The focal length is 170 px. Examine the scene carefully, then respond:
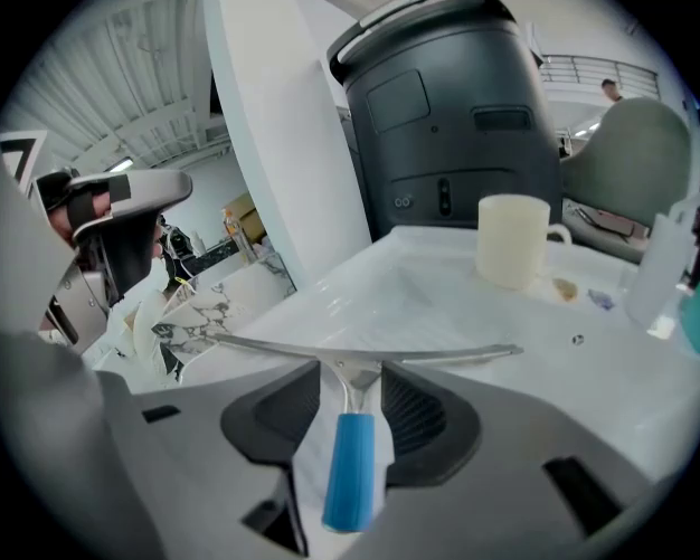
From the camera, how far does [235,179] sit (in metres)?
2.806

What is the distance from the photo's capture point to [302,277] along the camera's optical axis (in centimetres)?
43.8

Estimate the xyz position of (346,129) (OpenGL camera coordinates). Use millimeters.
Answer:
(-12, 473, -425)

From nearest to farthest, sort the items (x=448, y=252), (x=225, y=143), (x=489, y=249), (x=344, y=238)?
(x=489, y=249)
(x=448, y=252)
(x=344, y=238)
(x=225, y=143)

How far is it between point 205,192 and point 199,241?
259.2cm

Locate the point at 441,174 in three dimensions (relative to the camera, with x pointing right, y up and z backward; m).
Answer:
(0.208, 0.241, -0.322)

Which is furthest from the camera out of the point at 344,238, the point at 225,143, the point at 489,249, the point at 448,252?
the point at 225,143

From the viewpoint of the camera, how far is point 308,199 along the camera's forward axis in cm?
35.6

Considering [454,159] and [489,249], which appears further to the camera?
[454,159]

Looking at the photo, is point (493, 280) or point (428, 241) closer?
point (493, 280)

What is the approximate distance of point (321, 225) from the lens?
395mm

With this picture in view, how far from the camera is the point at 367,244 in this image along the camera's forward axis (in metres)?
0.510

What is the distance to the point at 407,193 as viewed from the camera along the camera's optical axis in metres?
0.407

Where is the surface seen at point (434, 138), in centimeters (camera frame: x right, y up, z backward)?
(18.5, 31.2, -28.2)

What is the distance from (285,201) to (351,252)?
0.222 metres

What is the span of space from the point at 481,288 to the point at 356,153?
1.667 feet

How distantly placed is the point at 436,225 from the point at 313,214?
0.309 m

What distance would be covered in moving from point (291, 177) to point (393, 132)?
27.5 cm

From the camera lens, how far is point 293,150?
302 millimetres

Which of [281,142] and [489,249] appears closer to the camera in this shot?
[489,249]

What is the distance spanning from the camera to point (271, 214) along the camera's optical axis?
1.232ft

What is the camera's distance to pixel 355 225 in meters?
0.462

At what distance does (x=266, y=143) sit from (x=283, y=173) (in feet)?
0.237
